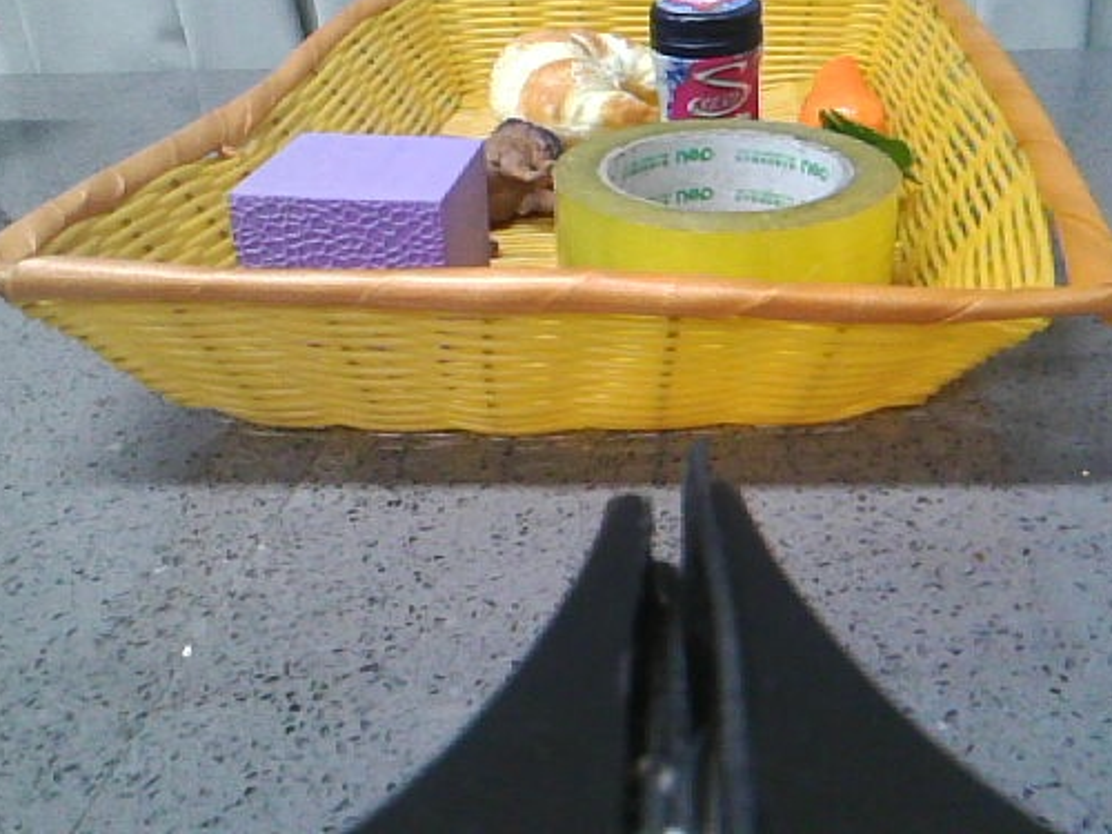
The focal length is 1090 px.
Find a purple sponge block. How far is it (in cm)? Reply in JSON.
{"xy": [339, 199], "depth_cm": 31.8}
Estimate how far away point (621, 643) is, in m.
0.082
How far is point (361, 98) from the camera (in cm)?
50.0
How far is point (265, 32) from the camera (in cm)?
76.3
